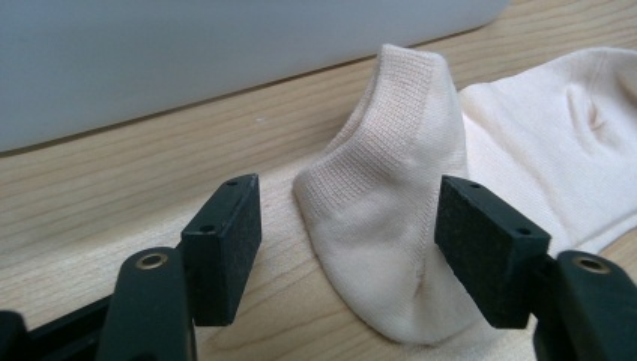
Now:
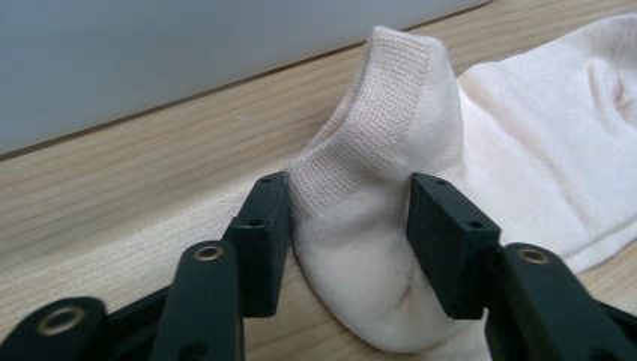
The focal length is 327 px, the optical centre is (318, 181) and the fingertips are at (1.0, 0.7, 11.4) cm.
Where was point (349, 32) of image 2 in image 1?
[358, 46]
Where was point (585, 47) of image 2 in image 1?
[564, 74]
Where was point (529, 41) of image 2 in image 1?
[518, 63]
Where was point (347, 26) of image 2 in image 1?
[357, 41]
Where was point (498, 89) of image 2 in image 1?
[491, 108]
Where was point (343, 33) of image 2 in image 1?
[354, 47]
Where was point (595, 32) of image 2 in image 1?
[573, 61]
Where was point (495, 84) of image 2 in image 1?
[488, 103]
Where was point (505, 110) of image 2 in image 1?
[498, 127]
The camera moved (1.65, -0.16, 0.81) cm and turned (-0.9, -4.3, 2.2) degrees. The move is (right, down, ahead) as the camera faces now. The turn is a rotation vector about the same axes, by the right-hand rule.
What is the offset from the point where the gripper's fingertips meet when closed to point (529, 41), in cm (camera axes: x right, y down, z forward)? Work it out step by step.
Match in image 1: (518, 63)
Lens distortion: small
With the camera's turn undone = (518, 63) rotated by (0.9, 4.3, -2.2) degrees = (550, 42)
Disparity in x = 550 - 529 = 21 px
Pixels from centre = 550 - 318 = 232 px
Depth = (focal length × move right - pixels from centre × move ahead) / disparity = (327 × 1.65 - 232 × 0.81) / 21 = (539.55 - 187.92) / 21 = 351.63 / 21 = 16.7 cm
Right of the camera = (x - centre x) × depth / focal length = (529 - 318) × 16.7 / 327 = 10.8 cm
Down from the camera = (y - centre y) × depth / focal length = (41 - 181) × 16.7 / 327 = -7.1 cm
From the fingertips = (right, down, depth) - fingertips = (10.8, -7.1, 16.7) - (1.0, 0.7, 11.4) = (9.8, -7.8, 5.3) cm
Would closing now pinch that exact spot? no
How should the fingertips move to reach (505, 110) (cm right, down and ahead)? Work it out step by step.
Match in image 1: (498, 127)
Lens distortion: small
With the camera's turn undone = (498, 127) rotated by (0.9, 4.3, -2.2) degrees = (530, 111)
Disparity in x = 530 - 505 = 25 px
Pixels from centre = 530 - 318 = 212 px
Depth = (focal length × move right - pixels from centre × move ahead) / disparity = (327 × 1.65 - 212 × 0.81) / 25 = (539.55 - 171.72) / 25 = 367.83 / 25 = 14.7 cm
Right of the camera = (x - centre x) × depth / focal length = (505 - 318) × 14.7 / 327 = 8.4 cm
Down from the camera = (y - centre y) × depth / focal length = (110 - 181) × 14.7 / 327 = -3.2 cm
From the fingertips = (right, down, depth) - fingertips = (8.4, -3.2, 14.7) - (1.0, 0.7, 11.4) = (7.4, -3.9, 3.3) cm
Would closing now pinch that exact spot? no
